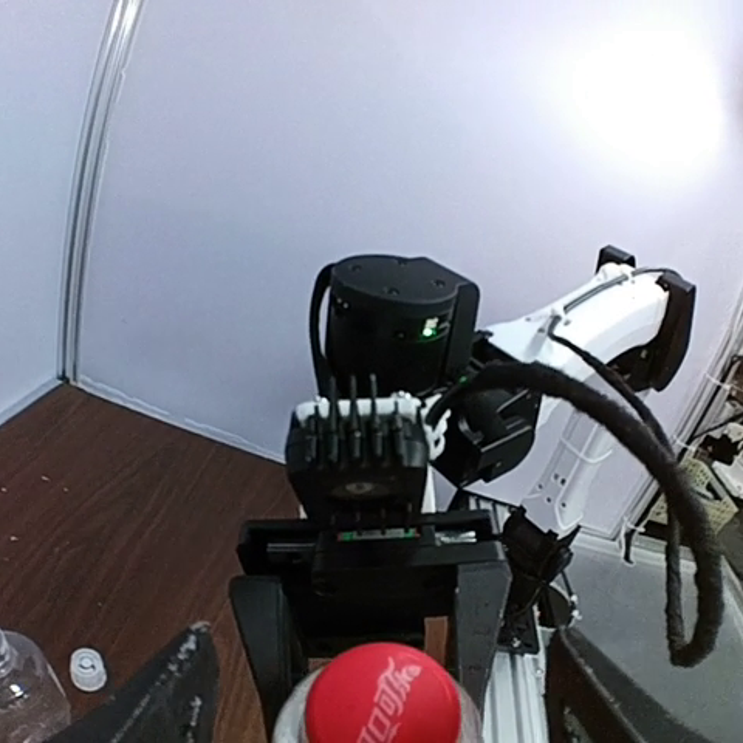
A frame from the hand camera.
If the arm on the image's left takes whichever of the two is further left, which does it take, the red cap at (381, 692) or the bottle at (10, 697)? the bottle
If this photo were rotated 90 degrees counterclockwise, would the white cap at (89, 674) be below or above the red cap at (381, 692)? below
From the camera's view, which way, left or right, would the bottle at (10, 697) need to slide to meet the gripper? right
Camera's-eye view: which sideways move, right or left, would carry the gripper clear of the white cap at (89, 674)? right
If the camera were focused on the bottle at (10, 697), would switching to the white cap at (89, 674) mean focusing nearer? no
